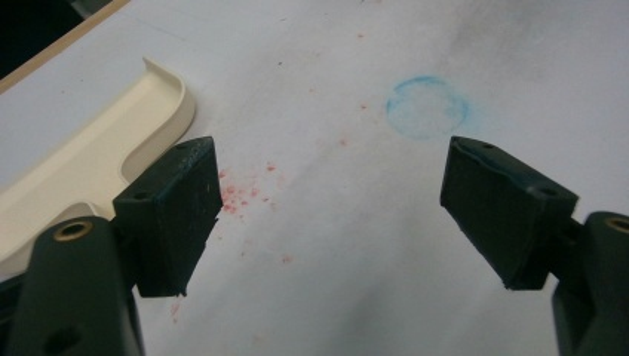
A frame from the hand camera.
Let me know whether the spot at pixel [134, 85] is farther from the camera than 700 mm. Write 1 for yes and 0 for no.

0

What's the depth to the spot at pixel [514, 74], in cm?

18.6 cm

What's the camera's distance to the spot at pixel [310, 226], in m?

0.167 m

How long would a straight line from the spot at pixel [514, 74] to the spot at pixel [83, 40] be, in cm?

42.6 cm

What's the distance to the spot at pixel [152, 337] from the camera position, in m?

0.156 m

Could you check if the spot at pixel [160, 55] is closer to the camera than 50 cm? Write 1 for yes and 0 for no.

1

